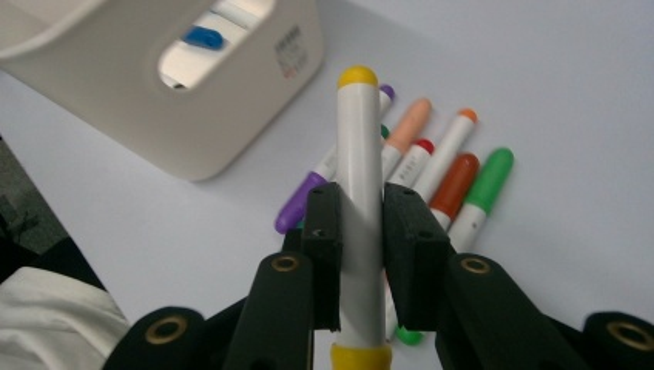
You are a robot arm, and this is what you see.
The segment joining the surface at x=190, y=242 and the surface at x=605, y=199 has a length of 10.9 inches.
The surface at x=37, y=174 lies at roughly 12.1 inches from the camera.
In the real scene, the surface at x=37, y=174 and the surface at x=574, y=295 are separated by 17.0 inches, point to point.
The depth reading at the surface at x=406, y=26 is 11.4 inches.
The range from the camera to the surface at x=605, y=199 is 8.0 inches.
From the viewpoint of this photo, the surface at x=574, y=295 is 7.4 inches away.
